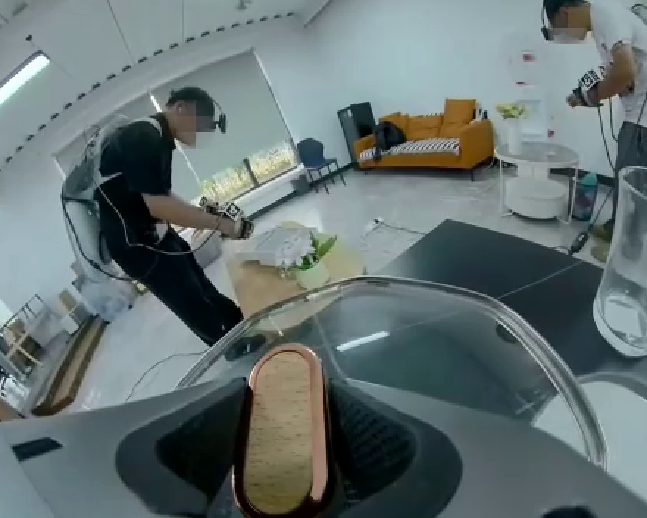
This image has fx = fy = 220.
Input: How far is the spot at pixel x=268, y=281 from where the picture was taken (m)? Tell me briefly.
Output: About 0.90 m.
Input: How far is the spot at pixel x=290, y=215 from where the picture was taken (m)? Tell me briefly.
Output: About 2.94 m.
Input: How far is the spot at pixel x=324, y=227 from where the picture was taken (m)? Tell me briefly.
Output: About 2.26 m.
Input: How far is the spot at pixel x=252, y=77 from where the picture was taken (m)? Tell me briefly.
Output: About 2.86 m.
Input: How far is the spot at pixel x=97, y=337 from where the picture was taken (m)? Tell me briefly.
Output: About 1.87 m.
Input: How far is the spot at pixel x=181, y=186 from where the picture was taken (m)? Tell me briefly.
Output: About 2.94 m.
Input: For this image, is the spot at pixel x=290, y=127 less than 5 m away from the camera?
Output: yes
